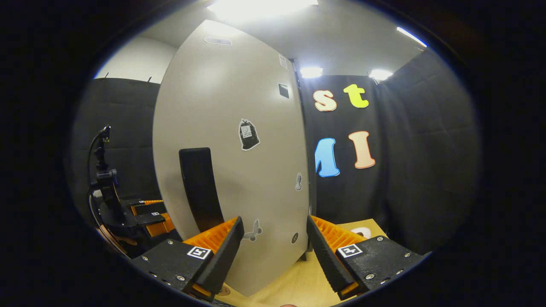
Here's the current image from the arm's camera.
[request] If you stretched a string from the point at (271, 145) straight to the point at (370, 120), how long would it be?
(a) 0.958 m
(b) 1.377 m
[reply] a
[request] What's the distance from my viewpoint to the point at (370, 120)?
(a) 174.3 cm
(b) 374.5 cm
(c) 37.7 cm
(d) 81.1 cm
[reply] d
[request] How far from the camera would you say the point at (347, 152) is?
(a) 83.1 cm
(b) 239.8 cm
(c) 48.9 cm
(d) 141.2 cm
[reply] a
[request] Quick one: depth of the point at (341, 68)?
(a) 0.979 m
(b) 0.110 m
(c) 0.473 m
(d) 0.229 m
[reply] a
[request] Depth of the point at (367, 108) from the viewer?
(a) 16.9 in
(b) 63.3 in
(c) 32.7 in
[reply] c
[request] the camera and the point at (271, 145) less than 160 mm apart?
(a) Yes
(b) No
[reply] b
